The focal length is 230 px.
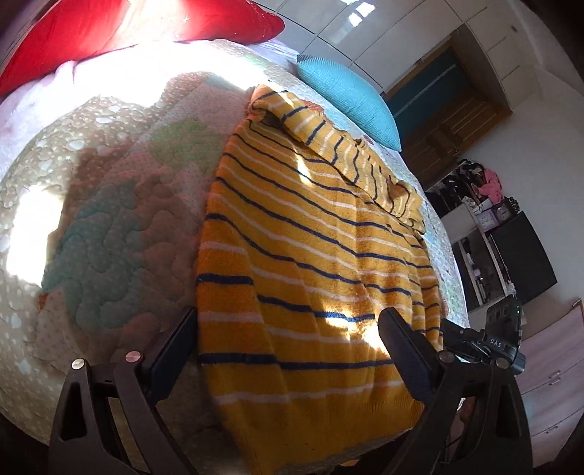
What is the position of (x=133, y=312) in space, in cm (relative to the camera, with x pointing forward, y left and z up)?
(9.0, 8.0, -3.5)

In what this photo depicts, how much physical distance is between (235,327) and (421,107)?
3.72 metres

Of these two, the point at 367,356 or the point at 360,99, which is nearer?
the point at 367,356

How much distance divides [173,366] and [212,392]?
3.2 cm

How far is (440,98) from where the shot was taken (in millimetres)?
2252

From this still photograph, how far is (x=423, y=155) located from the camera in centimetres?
245.8

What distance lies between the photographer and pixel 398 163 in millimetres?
664

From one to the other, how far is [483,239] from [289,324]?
6.388 ft

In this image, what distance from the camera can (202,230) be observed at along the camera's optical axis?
14.0 cm

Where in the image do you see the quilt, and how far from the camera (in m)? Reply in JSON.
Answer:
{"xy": [109, 219], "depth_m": 0.101}

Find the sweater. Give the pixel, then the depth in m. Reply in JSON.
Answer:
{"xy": [310, 263], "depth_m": 0.188}

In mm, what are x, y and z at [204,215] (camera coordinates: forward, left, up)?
(148, 60, 20)

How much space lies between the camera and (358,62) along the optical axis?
150.0 centimetres

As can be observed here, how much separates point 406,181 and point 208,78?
1.931ft

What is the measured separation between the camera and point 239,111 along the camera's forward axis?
25.4 centimetres

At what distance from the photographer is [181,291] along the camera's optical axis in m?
0.11

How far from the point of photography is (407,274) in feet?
0.88

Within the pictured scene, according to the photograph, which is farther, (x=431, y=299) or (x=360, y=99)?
(x=360, y=99)

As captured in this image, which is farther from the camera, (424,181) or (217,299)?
(424,181)
